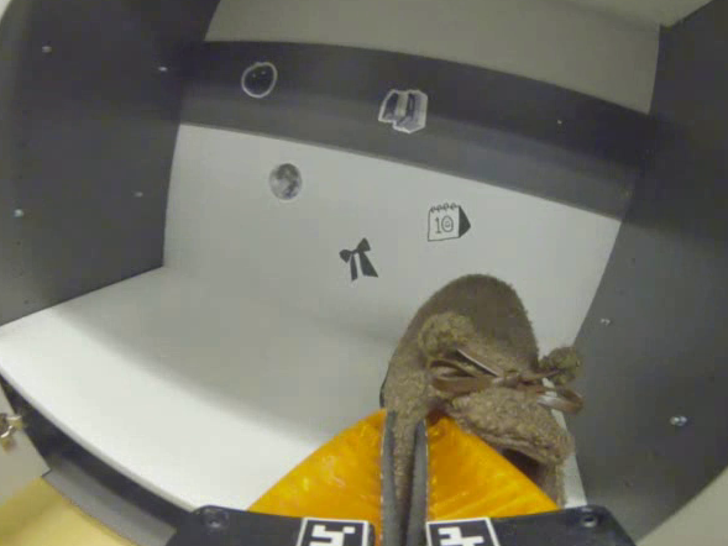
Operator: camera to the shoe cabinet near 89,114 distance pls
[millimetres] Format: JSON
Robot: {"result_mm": 278}
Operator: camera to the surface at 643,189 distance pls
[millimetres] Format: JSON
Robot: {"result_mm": 274}
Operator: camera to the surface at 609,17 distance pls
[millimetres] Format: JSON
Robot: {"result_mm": 247}
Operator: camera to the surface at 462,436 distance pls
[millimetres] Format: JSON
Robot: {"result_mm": 122}
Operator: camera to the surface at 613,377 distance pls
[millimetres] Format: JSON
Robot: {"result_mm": 252}
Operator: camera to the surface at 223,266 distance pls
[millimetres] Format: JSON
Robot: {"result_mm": 449}
